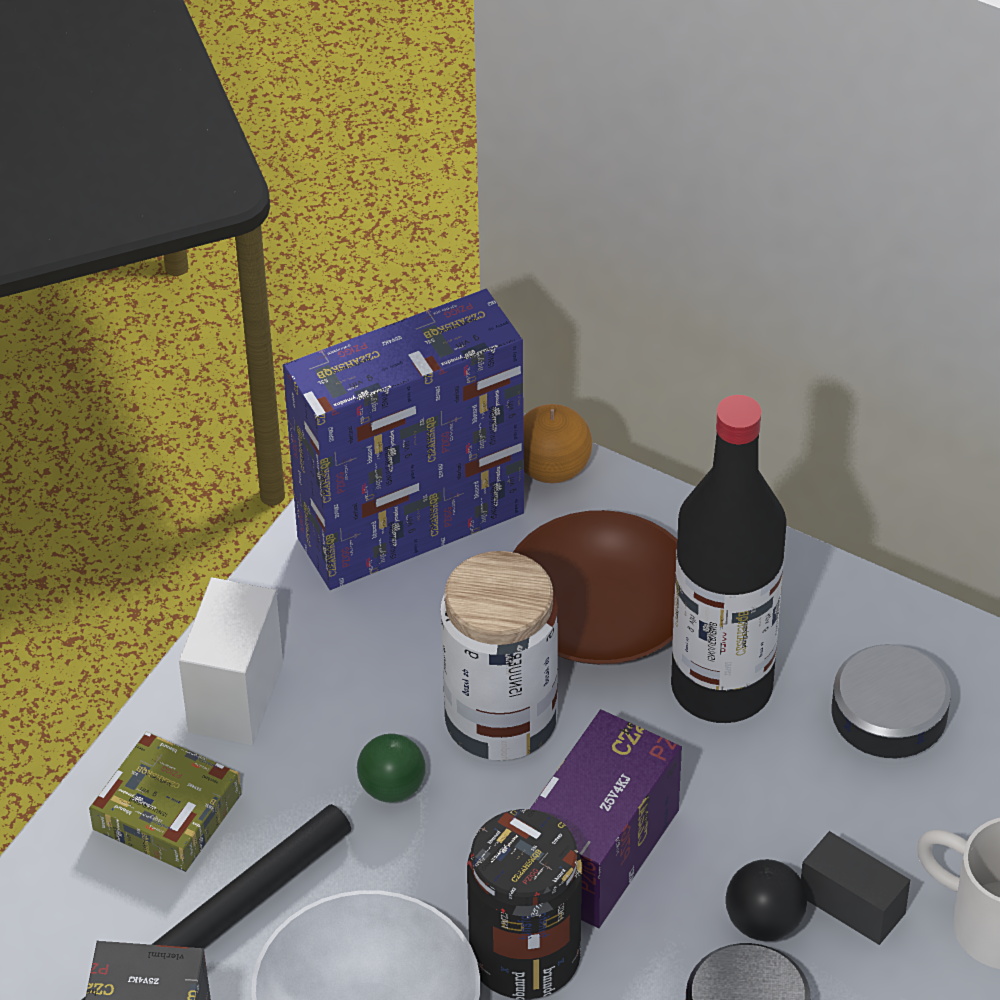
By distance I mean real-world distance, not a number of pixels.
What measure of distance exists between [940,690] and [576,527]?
31.1 cm

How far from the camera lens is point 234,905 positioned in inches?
95.67

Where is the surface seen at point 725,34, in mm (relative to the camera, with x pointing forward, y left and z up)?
(2545, -165, 341)

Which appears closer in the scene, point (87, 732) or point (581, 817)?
point (581, 817)

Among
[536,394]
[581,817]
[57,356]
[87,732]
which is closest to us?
[581,817]

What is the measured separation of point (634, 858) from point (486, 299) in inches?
16.90

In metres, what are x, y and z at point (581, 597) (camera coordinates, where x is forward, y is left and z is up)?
(2.630, -0.062, -0.074)

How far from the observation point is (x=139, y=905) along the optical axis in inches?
96.78

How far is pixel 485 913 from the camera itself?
233.5cm

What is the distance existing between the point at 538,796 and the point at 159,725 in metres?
0.314

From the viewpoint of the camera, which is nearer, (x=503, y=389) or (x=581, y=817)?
(x=581, y=817)

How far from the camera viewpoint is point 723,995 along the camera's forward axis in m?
2.364

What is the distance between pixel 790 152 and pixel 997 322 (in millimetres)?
201

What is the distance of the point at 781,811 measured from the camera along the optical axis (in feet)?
8.219

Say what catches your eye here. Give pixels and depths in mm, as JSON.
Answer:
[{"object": "block", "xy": [855, 887], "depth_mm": 2411}]

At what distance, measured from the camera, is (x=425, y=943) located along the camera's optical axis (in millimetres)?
2405

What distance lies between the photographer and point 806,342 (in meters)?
2.733

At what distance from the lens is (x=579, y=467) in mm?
2685
